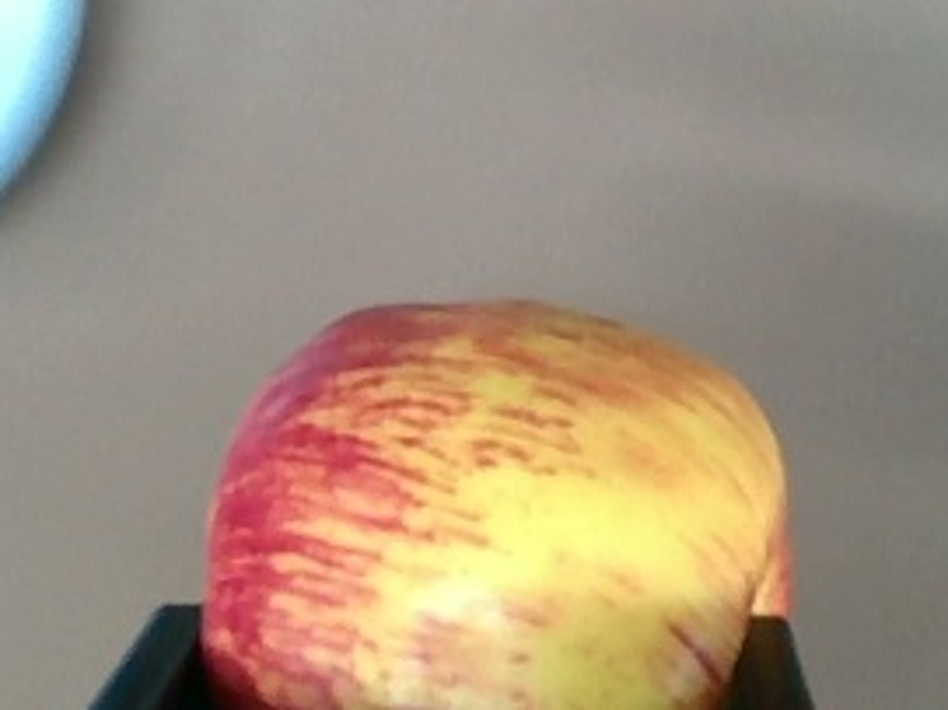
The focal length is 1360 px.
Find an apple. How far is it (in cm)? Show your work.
Location: (498, 529)
Edge pixels: (208, 564), (723, 696)
Size in the image = √((723 − 208)² + (696 − 564)²) = 532 px
Real size ≈ 5.6 cm
Depth = focal length × real size / size in the image = 1360 × 5.6 / 532 = 14.3 cm
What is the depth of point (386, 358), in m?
0.15
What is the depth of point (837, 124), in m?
0.40
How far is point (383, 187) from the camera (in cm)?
40.1
